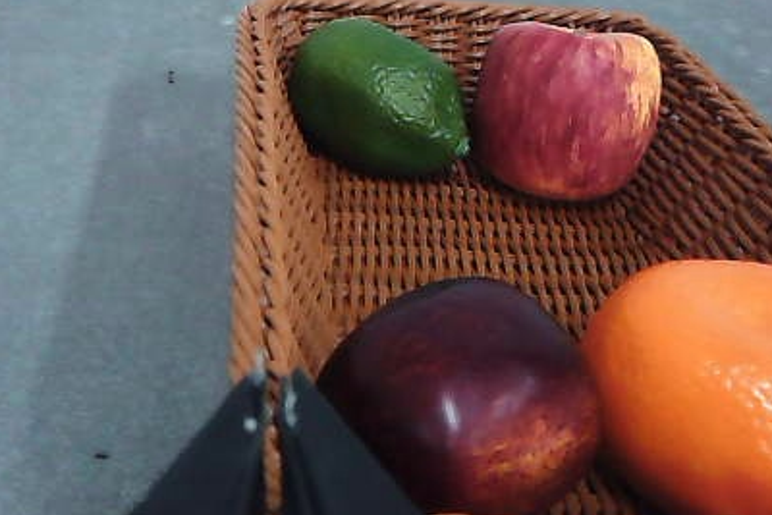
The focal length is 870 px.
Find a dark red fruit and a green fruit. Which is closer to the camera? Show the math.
Dark red fruit: at (468, 394), depth ≈ 19.7 cm
Green fruit: at (377, 97), depth ≈ 34.7 cm
Comparison: 19.7 < 34.7
Closer: dark red fruit
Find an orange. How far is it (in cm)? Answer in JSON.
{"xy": [738, 390], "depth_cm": 20.6}
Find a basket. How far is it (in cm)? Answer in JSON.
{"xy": [276, 230], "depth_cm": 24.6}
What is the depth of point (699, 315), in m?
0.224
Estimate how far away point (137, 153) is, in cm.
40.1
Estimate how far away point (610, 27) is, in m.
0.407
